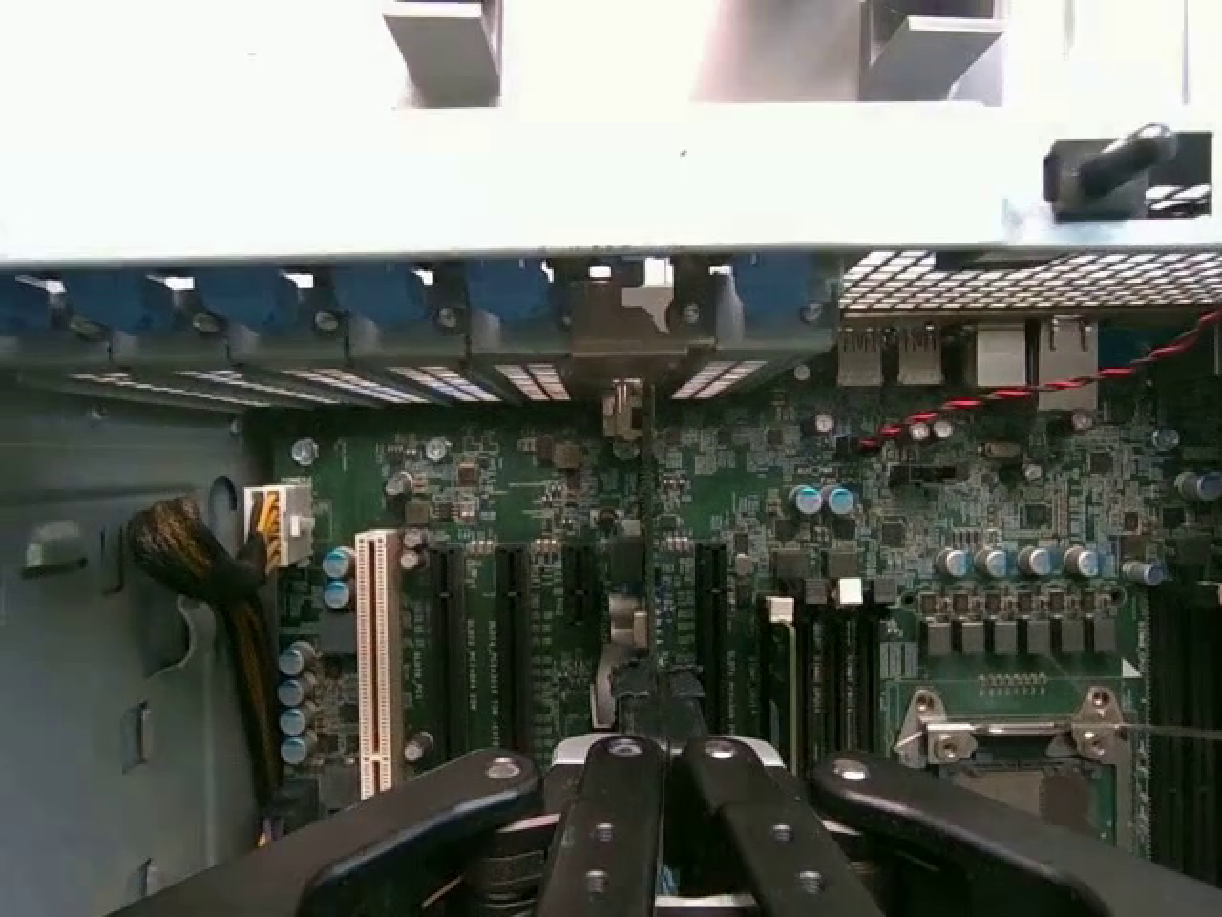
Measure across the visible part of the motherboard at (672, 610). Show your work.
Actual size ≈ 27.5 cm
Endpoints: (280, 613), (1151, 608)
Size in the image = √((1151 - 280)² + (613 - 608)²) = 871 px
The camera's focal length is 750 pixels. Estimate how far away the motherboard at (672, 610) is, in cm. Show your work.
Distance from the camera = focal length × actual size / size in the image = 750 × 27.5 / 871 = 23.7 cm
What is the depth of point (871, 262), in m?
0.153
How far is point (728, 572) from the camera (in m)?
0.227
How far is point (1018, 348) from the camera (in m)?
0.207
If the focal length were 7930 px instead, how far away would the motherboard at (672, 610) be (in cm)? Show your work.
Distance from the camera = focal length × actual size / size in the image = 7930 × 27.5 / 871 = 250.4 cm
